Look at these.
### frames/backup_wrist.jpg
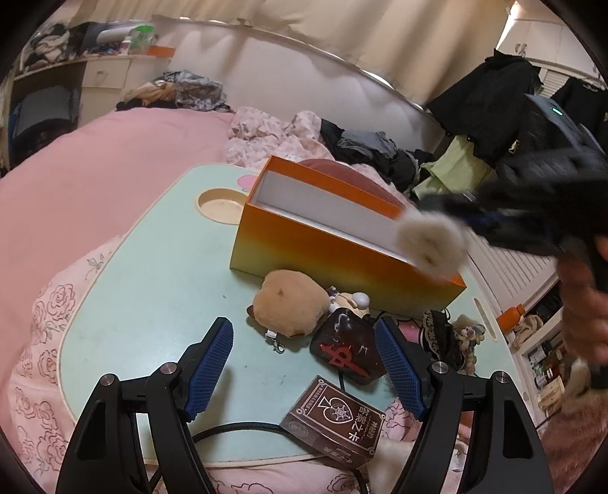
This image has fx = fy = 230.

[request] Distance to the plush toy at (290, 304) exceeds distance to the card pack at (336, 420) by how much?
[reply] approx. 2.2 inches
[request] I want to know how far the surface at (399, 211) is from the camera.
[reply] approx. 11.2 inches
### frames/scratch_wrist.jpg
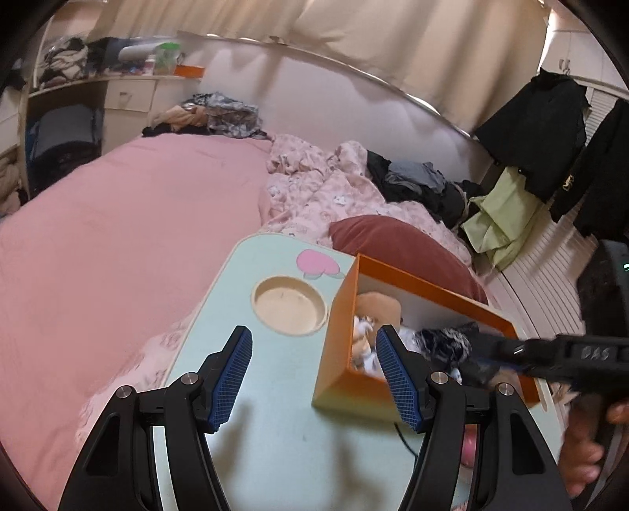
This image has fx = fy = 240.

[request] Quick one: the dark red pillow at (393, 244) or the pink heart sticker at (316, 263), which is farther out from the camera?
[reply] the dark red pillow
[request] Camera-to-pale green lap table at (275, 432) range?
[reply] approx. 5.7 inches
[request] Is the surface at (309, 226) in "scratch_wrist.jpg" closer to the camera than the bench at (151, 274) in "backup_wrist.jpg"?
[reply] nope
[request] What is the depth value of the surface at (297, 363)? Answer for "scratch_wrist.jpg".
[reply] approx. 7.7 inches
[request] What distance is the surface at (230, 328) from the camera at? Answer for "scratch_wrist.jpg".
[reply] approx. 7.9 inches
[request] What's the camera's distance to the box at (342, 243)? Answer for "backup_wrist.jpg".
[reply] approx. 6.7 inches
